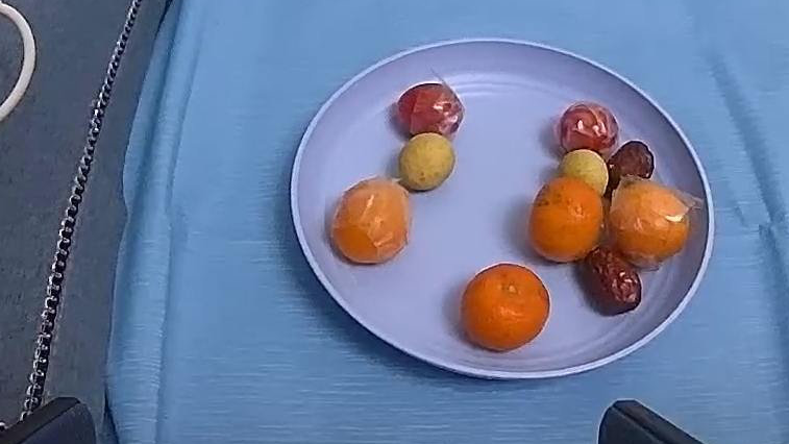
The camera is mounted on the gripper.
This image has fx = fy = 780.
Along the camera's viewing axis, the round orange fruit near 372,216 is 13.5 in out.
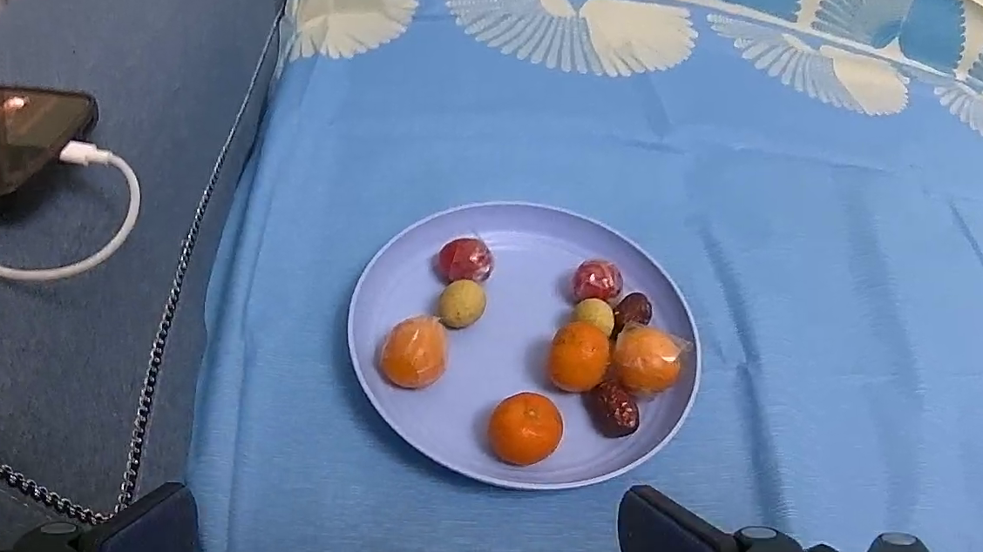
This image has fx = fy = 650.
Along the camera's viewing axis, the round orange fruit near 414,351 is 13.4 in out.
